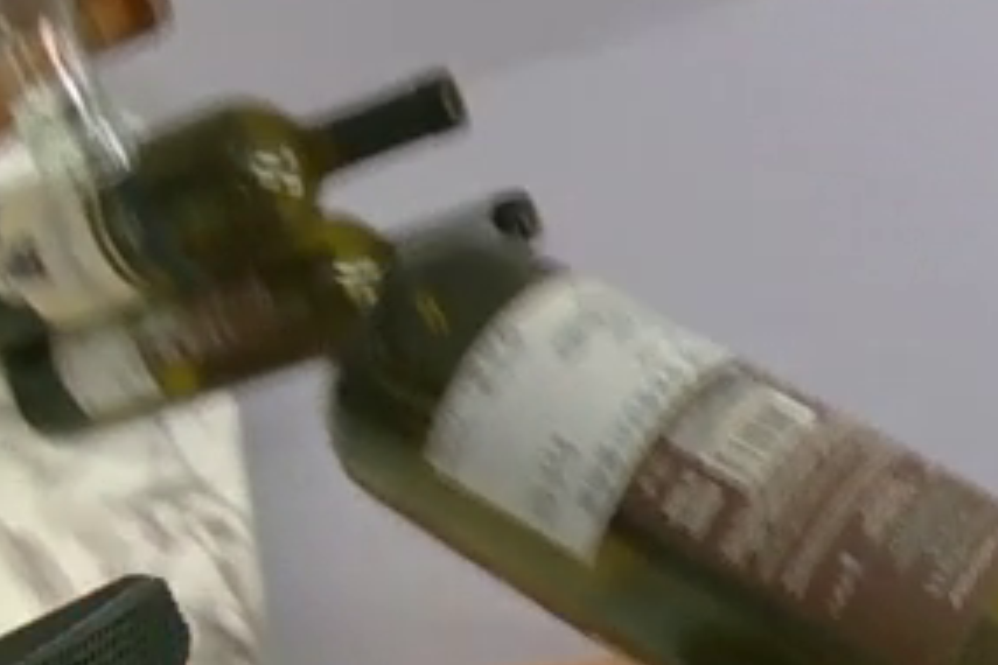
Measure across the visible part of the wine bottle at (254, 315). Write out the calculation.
True size ≈ 29.4 cm
Edge pixels: (22, 412), (530, 202)
Size in the image = √((530 - 22)² + (412 - 202)²) = 550 px
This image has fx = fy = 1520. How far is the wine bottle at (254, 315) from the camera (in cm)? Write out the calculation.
Distance = focal length × true size / size in the image = 1520 × 29.4 / 550 = 81.3 cm
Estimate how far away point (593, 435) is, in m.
0.33
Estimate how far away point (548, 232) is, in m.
1.02
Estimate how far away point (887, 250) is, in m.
0.94
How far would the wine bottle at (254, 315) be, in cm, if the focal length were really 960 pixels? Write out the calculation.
Distance = focal length × true size / size in the image = 960 × 29.4 / 550 = 51.3 cm
